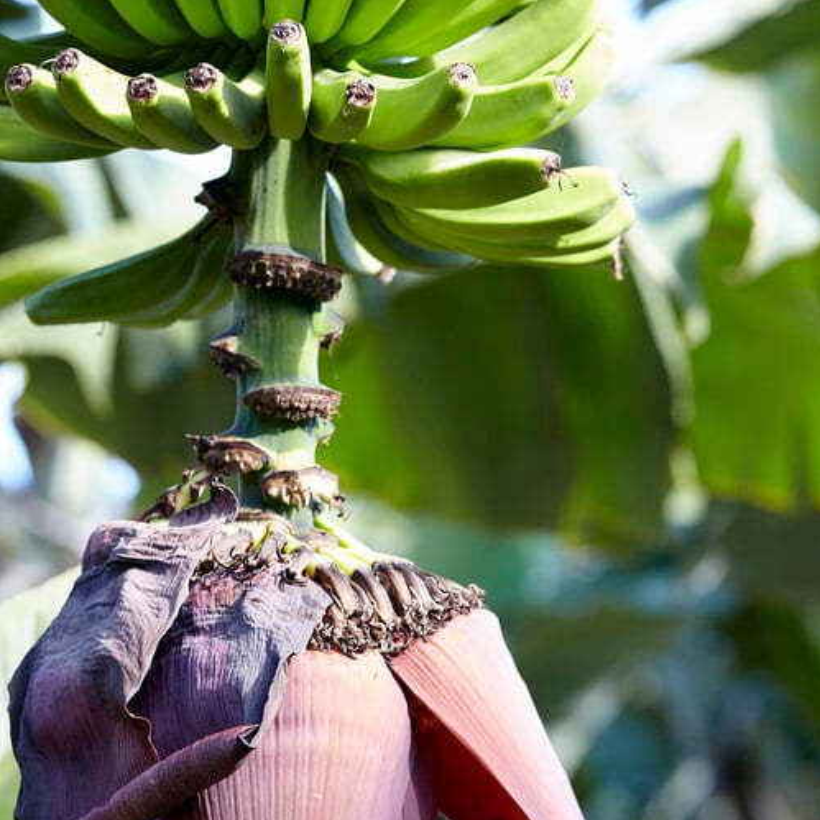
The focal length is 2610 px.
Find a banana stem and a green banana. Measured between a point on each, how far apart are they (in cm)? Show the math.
Banana stem: pixel (280, 326), depth ≈ 95.7 cm
Green banana: pixel (454, 176), depth ≈ 97.7 cm
Offset across the image ≈ 8.7 cm
Depth offset = 97.7 − 95.7 = 2.0 cm
Distance = √(offset across the image² + depth offset²) = √(8.7² + 2.0²) = 8.9 cm
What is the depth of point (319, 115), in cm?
96.4
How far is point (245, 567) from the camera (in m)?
0.884
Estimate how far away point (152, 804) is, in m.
0.821
